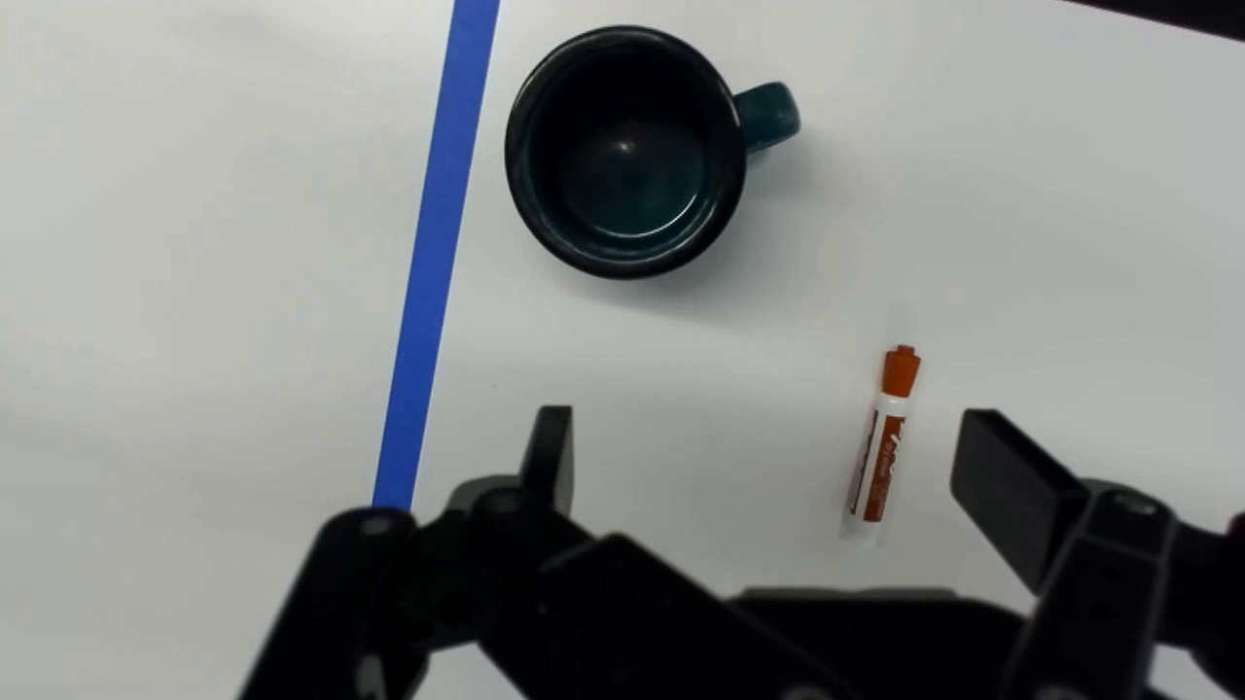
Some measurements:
The width across the mug works out to ten centimetres.
As far as I can tell, the mug is thirty-eight centimetres from the camera.
